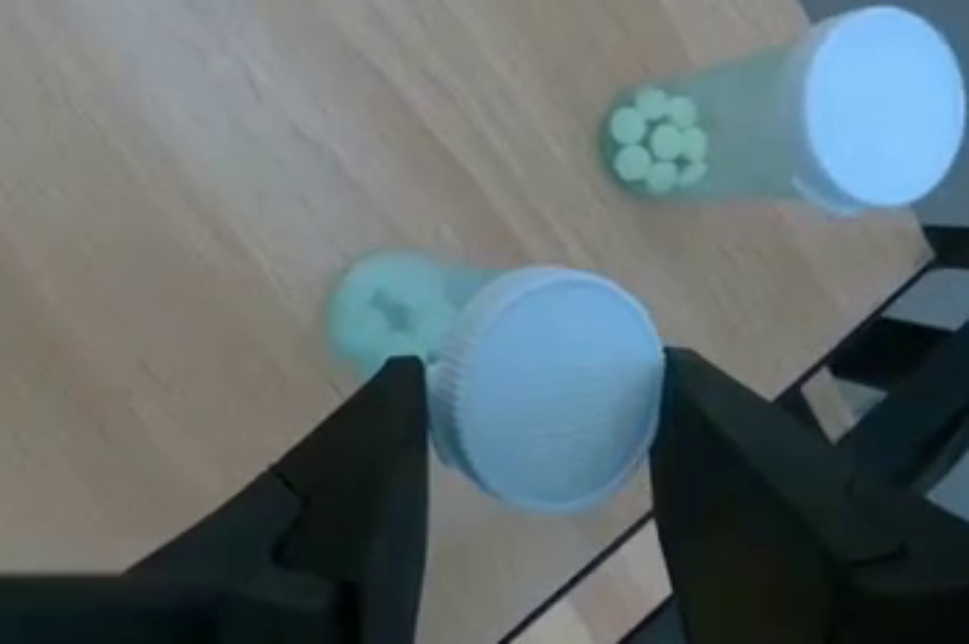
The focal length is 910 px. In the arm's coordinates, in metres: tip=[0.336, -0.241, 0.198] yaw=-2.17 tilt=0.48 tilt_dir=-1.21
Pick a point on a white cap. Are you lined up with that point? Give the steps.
White cap: at (550, 371)
Where the gripper would land: (526, 394)
Error right in the picture ~ -0.002 m
Error up in the picture ~ 0.005 m
Picture right, in the arm's axes = (cos(yaw), sin(yaw)) = (cos(-2.17), sin(-2.17)) = (-0.564, -0.826)
Picture up, in the arm's axes = (-sin(yaw), cos(yaw)) = (0.826, -0.564)
Move = error right * picture right + error up * picture up = -0.002 * (-0.564, -0.826) + 0.005 * (0.826, -0.564) = (0.005, -0.001) m
Goal = tip + move = (0.336, -0.241) + (0.005, -0.001) = (0.341, -0.242) m
Length of the move = sqrt(0.005**2 + (-0.001)**2) = 0.005 m
Lined up (within 0.02 m)? 0.005 < 0.02, so yes
